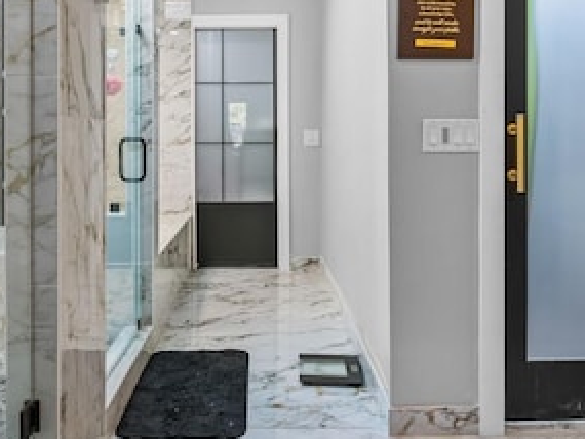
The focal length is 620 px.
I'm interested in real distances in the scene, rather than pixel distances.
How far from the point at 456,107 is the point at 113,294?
1.65 m

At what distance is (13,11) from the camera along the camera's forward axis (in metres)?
1.62

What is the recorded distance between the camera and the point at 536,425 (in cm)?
255

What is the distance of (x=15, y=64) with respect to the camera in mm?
1650

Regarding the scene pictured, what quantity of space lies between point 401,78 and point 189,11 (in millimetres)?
3098

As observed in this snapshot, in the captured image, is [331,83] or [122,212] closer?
[122,212]

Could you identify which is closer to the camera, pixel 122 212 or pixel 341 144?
pixel 122 212

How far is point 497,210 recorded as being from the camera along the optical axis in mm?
2371

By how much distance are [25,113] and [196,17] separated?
3497mm

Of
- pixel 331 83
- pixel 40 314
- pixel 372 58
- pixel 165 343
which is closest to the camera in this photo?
pixel 40 314

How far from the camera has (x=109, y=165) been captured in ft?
9.11

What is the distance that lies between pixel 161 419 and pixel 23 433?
31.4 inches

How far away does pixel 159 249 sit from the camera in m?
3.66

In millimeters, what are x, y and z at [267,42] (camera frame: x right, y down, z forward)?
(-211, -1502, 5069)

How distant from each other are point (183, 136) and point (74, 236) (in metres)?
3.26

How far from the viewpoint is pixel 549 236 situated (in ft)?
8.21

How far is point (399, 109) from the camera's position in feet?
7.60

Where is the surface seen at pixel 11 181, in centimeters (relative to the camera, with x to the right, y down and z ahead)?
(-79, -11, 170)

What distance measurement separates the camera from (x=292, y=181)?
17.0 feet

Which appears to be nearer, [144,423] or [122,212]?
[144,423]

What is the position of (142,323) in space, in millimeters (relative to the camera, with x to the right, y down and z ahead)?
(-790, 526, 3315)

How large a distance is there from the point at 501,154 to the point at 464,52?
1.34 ft

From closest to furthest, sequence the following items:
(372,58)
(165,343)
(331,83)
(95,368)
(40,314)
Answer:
(40,314)
(95,368)
(372,58)
(165,343)
(331,83)
